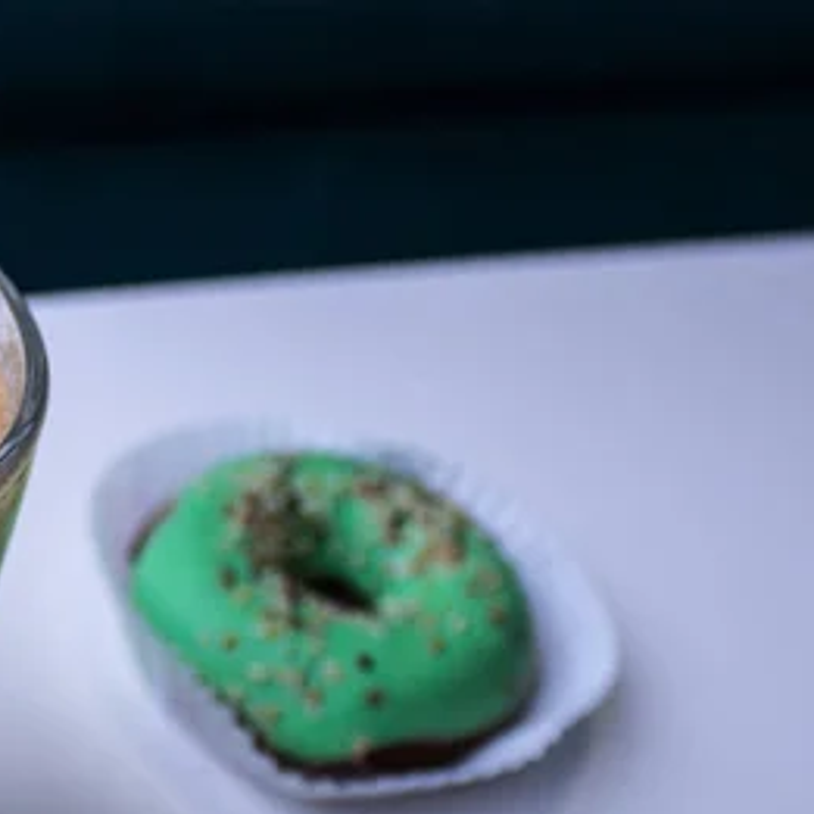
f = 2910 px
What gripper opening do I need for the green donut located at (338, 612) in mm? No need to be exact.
~64 mm.
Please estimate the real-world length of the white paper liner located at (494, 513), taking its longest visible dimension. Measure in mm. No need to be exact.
~89 mm.
